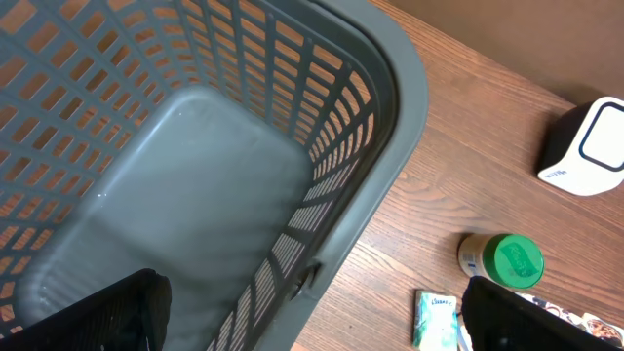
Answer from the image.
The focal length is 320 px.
The scene depth at the spot at (173, 322) is 38.6 centimeters.
The spot at (543, 114) lies at a distance from the spot at (173, 322) of about 63.8 centimeters.
The camera sees the spot at (543, 114) at a depth of 52.2 centimeters.
Depth comparison of the spot at (399, 103) and the spot at (193, 19): the farther is the spot at (193, 19).
